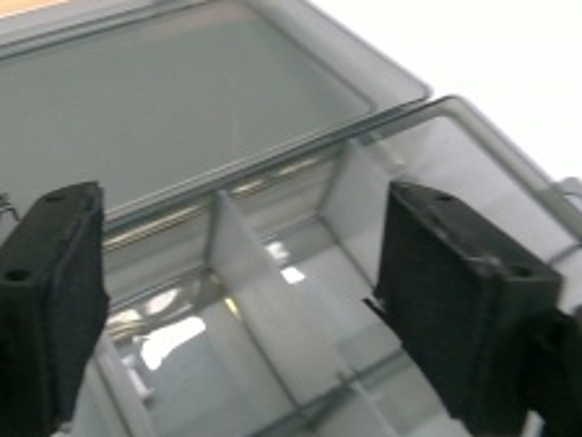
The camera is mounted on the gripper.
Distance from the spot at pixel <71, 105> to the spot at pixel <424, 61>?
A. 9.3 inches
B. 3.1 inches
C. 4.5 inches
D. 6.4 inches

D.

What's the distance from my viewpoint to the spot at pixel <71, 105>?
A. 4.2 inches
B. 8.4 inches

B.

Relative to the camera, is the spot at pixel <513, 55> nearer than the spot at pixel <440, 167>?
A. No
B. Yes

A.

